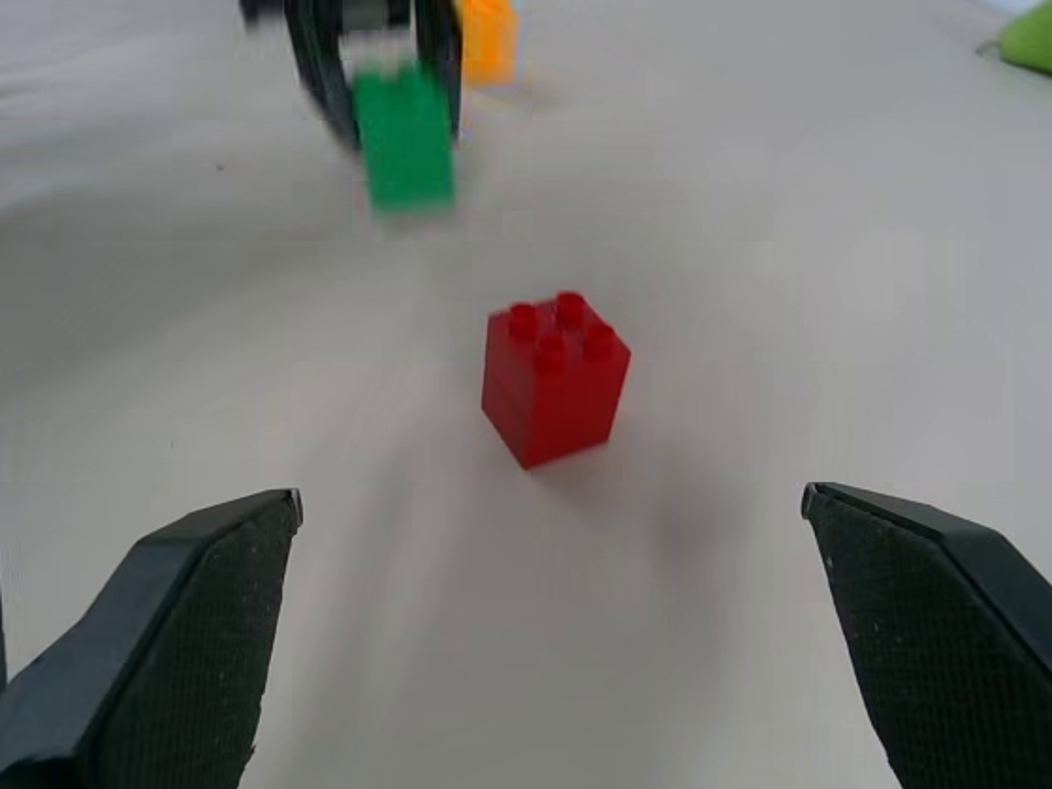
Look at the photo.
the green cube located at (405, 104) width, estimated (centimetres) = 3
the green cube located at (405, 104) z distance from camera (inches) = 10
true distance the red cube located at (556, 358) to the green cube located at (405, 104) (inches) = 4
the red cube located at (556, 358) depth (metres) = 0.19
